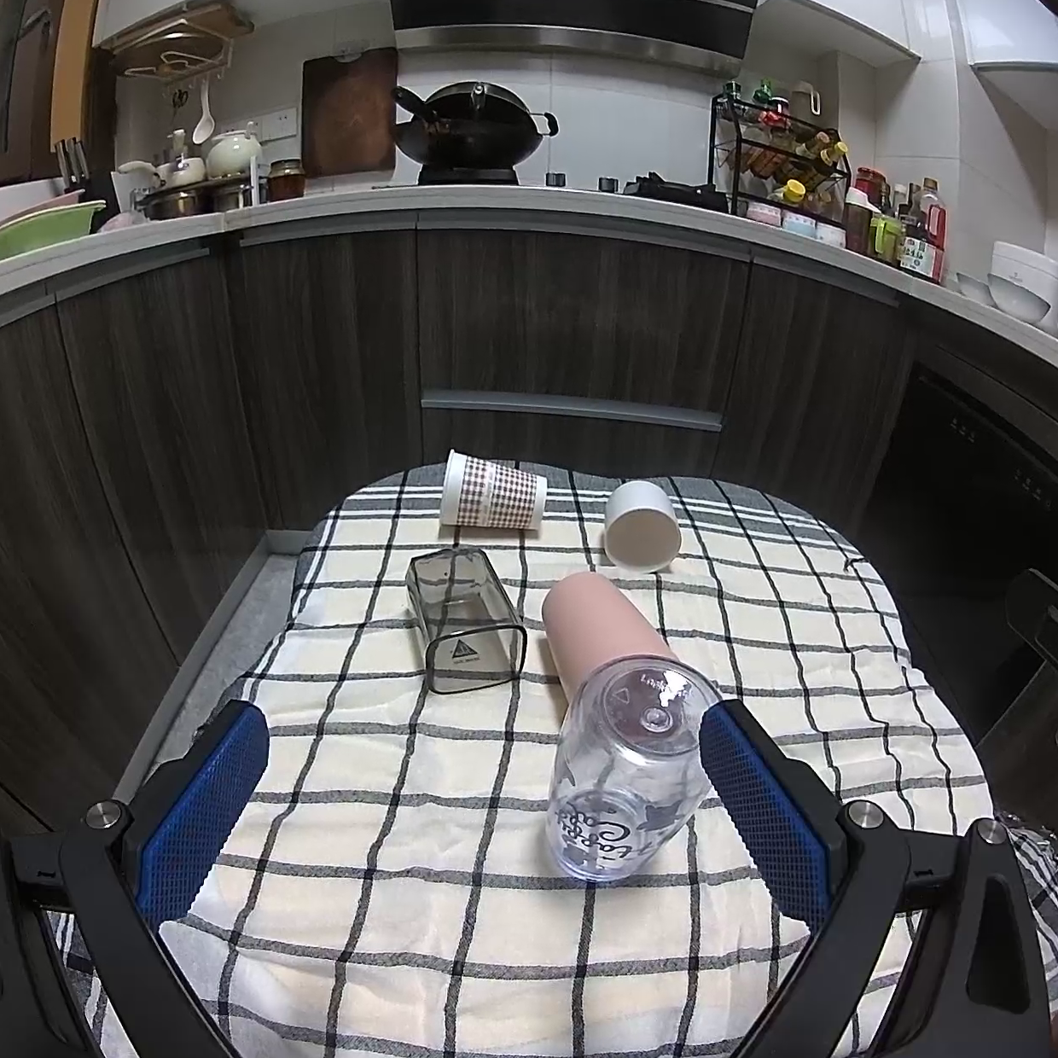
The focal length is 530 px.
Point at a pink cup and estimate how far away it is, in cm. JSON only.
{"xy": [591, 622], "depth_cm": 32.0}
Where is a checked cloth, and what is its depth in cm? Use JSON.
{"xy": [383, 922], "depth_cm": 21.8}
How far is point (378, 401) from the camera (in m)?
0.98
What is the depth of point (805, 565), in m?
0.47
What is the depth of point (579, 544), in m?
0.49
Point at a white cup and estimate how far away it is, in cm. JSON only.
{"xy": [639, 514], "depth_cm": 42.6}
